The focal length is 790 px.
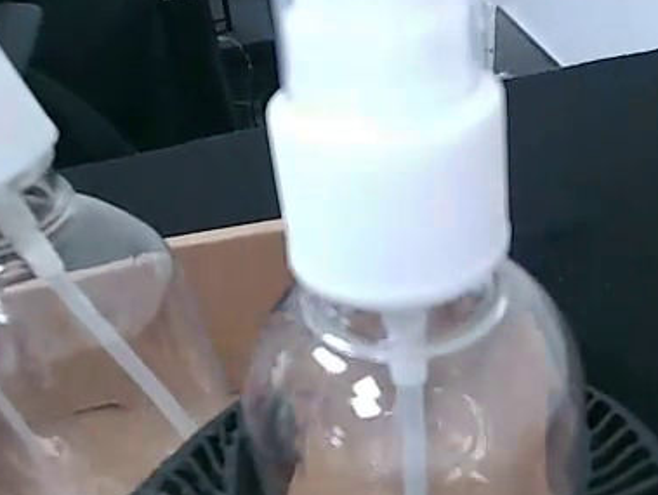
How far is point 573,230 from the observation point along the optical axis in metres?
0.27

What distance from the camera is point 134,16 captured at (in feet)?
3.79

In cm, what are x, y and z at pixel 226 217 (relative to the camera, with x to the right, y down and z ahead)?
(-3.8, -1.1, 29.8)

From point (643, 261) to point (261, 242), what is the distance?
0.428ft

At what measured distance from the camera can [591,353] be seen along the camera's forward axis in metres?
0.23

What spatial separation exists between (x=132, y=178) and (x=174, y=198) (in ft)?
0.08

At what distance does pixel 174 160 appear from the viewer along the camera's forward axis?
0.33 m

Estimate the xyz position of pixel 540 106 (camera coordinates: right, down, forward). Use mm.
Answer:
(89, -59, 329)

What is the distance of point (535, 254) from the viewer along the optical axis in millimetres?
262

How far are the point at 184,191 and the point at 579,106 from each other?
16.4cm

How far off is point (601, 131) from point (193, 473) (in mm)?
250

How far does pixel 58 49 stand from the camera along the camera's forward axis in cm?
100.7

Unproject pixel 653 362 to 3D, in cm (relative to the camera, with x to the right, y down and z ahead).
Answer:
(9.4, 3.3, 22.0)

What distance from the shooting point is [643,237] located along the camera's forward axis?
0.26 m

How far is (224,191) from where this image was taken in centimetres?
31.1

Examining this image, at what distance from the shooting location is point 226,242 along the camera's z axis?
199mm
